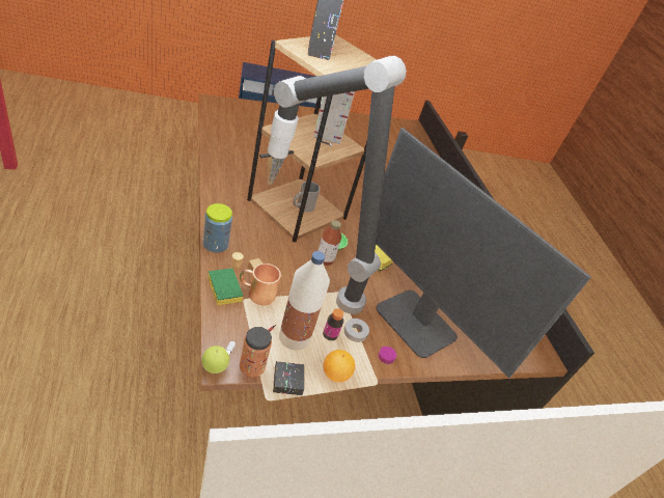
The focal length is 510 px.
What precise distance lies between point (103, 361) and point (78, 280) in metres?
0.508

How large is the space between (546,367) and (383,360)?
521 millimetres

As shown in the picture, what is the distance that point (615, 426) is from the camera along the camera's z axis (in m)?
1.051

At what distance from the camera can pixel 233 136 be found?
6.823ft

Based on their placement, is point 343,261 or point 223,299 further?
point 343,261

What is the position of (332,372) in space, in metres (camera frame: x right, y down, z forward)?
(0.001, 0.310, 1.287)

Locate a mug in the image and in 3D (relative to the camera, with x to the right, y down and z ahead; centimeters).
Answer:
(311,196), at (-6.9, -17.9, 175.7)

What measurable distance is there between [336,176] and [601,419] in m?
1.304

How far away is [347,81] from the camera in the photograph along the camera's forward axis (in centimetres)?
118.6

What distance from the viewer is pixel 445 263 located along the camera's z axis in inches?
54.50

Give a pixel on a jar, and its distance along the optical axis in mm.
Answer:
(255,352), 1211 mm

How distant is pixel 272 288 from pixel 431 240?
457 mm

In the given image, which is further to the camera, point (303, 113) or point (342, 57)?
point (303, 113)

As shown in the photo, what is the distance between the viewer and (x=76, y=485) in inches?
73.53

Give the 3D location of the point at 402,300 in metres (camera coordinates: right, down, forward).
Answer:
(0.217, 0.159, 1.595)

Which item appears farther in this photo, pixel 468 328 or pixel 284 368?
pixel 468 328

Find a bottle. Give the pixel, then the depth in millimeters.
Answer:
(333, 325), 1383 millimeters

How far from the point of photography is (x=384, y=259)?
1.678 meters

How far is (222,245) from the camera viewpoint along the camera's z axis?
5.107ft

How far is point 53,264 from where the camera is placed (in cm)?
257.5
